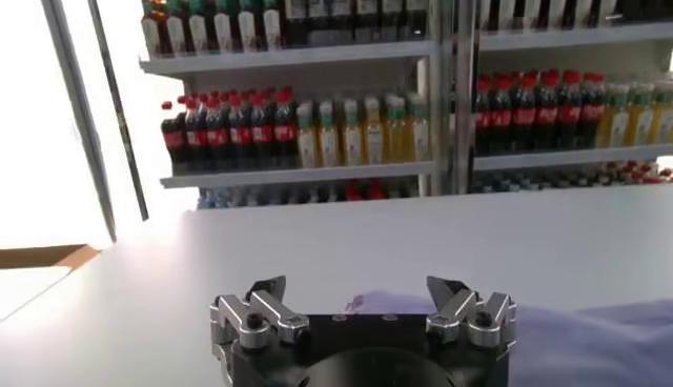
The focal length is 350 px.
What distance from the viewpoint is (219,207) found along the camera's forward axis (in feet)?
4.139

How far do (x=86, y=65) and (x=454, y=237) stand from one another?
1937mm

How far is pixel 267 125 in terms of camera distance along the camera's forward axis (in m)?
1.085

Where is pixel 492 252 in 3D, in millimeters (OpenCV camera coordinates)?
(183, 67, 411)

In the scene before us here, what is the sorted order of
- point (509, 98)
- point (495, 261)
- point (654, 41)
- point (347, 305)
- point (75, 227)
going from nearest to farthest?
point (347, 305) < point (495, 261) < point (509, 98) < point (654, 41) < point (75, 227)

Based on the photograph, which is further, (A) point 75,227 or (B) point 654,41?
(A) point 75,227

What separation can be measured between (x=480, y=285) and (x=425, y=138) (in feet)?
2.609

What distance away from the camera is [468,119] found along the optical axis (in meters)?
0.962

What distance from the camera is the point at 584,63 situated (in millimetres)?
1345

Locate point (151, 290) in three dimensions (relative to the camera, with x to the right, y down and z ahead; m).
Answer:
(-0.207, 0.103, 0.378)

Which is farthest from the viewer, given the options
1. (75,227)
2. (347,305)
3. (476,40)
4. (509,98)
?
(75,227)

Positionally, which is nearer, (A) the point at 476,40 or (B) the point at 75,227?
(A) the point at 476,40

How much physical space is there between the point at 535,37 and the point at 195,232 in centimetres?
106.6

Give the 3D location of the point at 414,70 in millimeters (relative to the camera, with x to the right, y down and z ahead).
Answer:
(293, -490, 1340)

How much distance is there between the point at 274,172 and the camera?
3.596 feet

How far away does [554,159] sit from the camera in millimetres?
1088

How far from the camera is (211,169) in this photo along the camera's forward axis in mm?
1130

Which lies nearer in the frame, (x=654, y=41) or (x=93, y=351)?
(x=93, y=351)

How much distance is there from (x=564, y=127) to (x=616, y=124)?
0.160 metres

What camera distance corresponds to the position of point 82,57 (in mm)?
1629

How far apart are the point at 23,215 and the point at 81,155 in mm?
538

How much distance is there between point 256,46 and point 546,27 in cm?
88.4

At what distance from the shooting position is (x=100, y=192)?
70.91 inches
